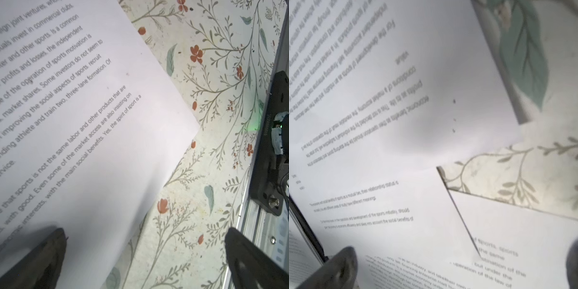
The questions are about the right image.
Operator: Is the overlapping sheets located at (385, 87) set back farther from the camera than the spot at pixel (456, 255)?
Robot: No
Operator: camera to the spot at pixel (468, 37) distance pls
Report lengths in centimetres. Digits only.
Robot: 7.7
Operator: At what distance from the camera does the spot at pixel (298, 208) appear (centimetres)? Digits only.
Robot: 25.5
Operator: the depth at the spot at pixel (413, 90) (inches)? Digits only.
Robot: 4.0
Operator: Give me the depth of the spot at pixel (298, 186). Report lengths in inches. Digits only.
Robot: 9.0
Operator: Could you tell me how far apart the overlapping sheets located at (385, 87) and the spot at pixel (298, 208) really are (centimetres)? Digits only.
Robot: 20.9
